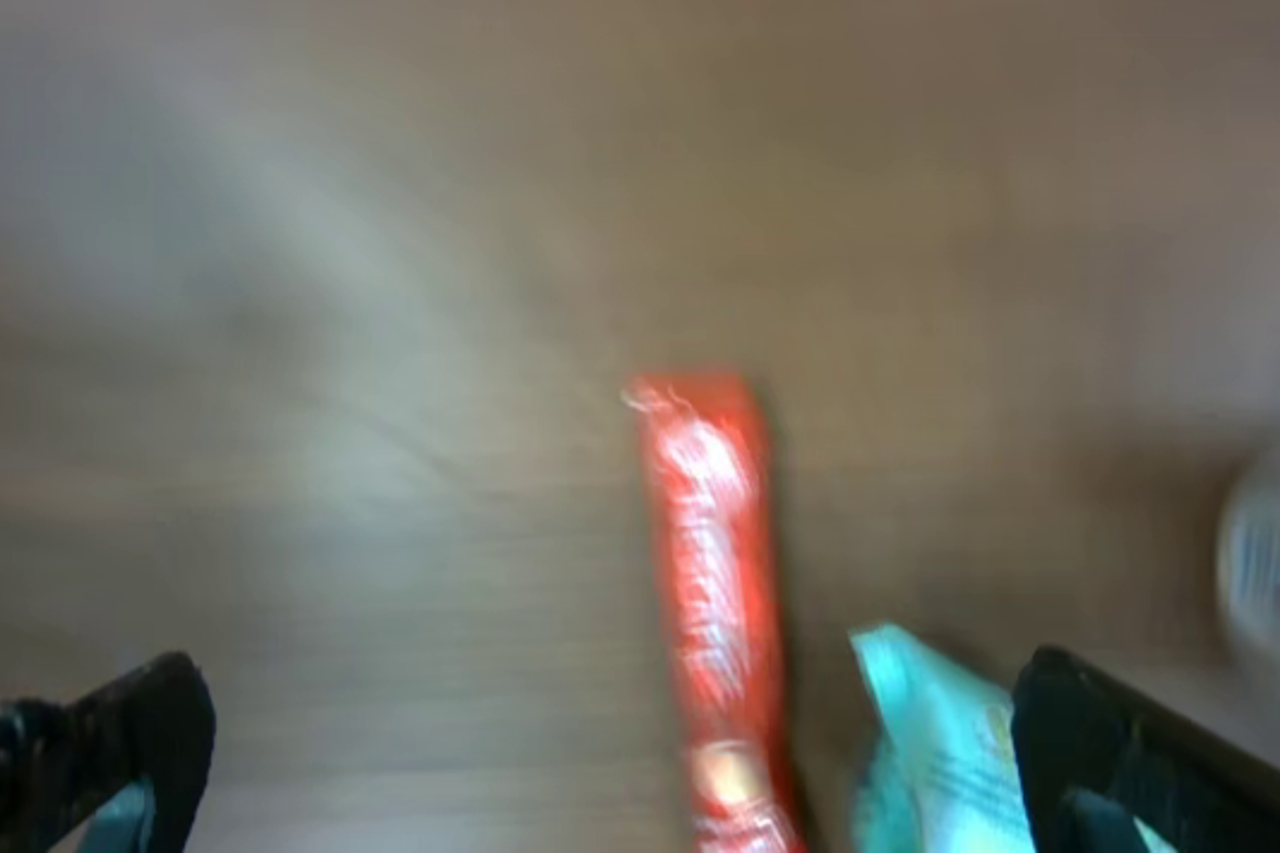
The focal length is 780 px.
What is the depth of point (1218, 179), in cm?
22.7
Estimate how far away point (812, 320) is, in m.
0.24
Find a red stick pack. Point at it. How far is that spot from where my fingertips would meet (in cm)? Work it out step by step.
Where the fingertips would meet: at (611, 697), depth ≈ 9.5 cm
Red stick pack: at (702, 431), depth ≈ 24.0 cm
Forward = object depth - fingertip depth = 24.0 - 9.5 = 14.5 cm
Right of the fingertips ≈ 2.6 cm
Down from the fingertips ≈ -3.1 cm
Distance = √(forward² + right² + down²) = √(14.5² + 2.6² + (-3.1)²) = 15.1 cm
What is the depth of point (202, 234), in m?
0.28
